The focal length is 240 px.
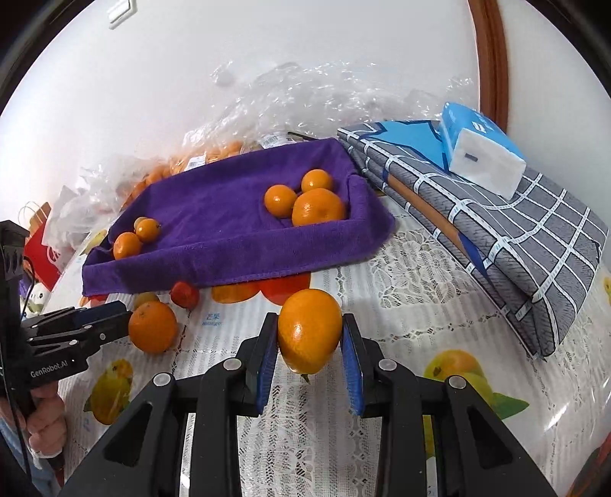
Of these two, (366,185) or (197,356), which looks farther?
(366,185)

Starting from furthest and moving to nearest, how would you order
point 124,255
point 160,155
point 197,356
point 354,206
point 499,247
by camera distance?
point 160,155, point 124,255, point 354,206, point 197,356, point 499,247

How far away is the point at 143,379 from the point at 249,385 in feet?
0.428

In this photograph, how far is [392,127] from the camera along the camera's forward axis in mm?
274

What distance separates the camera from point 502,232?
122 mm

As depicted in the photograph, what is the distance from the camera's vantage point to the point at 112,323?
12.8 cm

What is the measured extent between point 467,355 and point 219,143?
466 millimetres

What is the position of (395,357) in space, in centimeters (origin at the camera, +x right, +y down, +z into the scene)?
(4.9, 5.6, 12.1)

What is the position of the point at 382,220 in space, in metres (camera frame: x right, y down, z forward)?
(0.060, -0.033, 0.187)

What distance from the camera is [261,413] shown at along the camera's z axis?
0.217 feet

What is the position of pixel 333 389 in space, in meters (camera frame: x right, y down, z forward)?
(0.013, 0.071, 0.115)

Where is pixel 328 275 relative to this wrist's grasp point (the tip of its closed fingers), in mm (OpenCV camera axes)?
(13, -25, 45)

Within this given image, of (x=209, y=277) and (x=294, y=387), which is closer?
(x=294, y=387)

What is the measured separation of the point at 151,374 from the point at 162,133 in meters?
0.524

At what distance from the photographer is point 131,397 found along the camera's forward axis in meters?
0.116

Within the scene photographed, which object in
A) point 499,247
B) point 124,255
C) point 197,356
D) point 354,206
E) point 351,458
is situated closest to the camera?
point 351,458

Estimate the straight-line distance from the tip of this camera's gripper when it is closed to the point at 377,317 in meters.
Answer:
0.044

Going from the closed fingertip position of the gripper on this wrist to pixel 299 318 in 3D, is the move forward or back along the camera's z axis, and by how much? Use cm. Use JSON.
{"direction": "back", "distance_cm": 2.8}

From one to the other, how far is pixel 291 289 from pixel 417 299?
0.293 feet

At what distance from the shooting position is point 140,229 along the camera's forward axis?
23.2cm

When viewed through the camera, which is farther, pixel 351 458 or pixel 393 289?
pixel 393 289

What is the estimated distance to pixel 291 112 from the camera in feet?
1.193

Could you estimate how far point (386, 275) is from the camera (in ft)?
0.536

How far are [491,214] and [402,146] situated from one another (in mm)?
137

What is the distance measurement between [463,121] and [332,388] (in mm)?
275

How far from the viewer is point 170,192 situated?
0.323 m

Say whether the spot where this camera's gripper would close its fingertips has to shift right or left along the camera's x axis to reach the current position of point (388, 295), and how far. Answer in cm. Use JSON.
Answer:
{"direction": "right", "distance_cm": 5.2}
